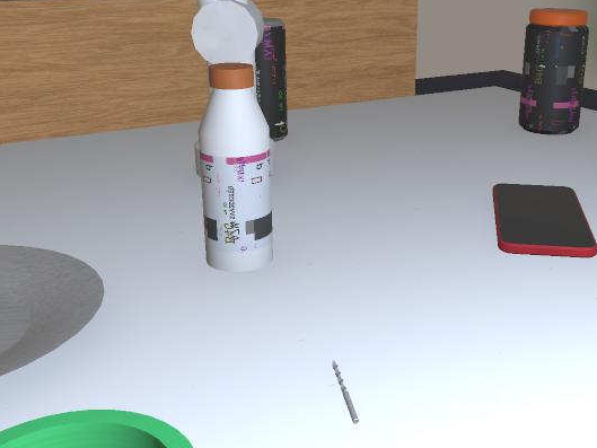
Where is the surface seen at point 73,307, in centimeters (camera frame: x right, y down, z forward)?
(-13.3, 5.0, 47.7)

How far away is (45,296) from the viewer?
0.50 m

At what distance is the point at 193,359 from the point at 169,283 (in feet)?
0.34

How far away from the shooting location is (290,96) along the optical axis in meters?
1.30

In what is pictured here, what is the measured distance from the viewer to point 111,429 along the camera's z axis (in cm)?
30.8

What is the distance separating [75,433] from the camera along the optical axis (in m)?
0.31

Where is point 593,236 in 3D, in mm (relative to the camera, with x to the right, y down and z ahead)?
(227, 10, 581)

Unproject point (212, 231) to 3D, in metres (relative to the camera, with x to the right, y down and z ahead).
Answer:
(-0.059, 0.005, 0.549)

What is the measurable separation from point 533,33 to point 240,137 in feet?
1.66

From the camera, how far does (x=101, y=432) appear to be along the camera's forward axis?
1.014 feet

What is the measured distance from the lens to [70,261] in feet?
1.74

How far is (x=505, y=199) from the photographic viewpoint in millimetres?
666

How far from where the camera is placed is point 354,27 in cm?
131.7

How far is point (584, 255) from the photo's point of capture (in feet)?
1.84
